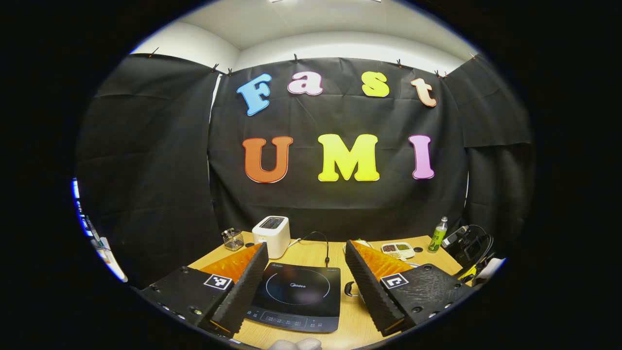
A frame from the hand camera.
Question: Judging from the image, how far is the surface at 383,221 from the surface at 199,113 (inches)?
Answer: 54.0

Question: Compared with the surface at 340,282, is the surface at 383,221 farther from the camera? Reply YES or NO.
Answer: YES

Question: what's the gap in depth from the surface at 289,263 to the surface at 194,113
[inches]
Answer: 6.5

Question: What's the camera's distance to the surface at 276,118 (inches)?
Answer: 33.4

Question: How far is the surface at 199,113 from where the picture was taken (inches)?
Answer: 29.3

